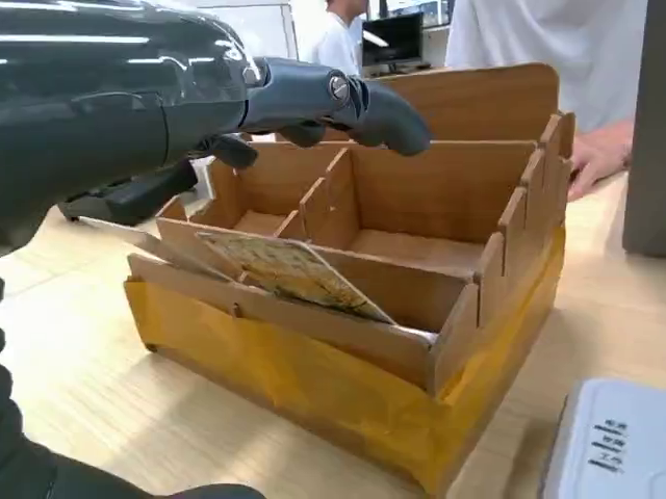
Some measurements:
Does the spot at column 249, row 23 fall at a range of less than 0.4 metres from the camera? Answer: no
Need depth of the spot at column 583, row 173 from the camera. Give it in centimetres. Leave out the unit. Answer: 43.5
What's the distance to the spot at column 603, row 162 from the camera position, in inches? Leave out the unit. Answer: 17.5
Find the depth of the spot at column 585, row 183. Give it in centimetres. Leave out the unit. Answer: 42.9
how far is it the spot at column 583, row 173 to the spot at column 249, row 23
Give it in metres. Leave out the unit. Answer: 0.428
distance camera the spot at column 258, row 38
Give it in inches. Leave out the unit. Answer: 22.8
